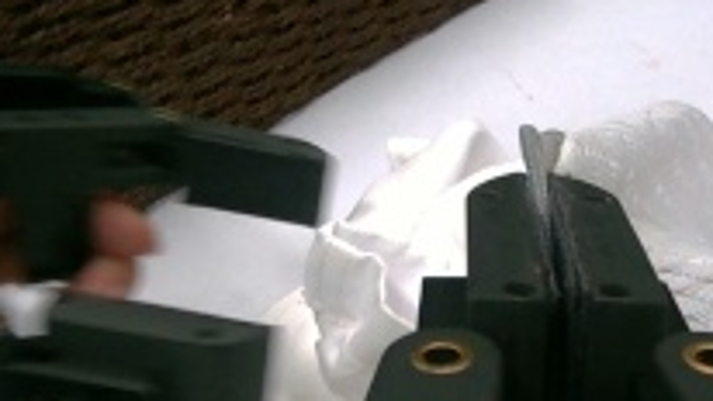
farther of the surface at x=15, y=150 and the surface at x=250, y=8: the surface at x=250, y=8
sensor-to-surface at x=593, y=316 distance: 7.3 centimetres
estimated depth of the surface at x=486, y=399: 6.4 centimetres
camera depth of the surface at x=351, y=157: 37.2 centimetres
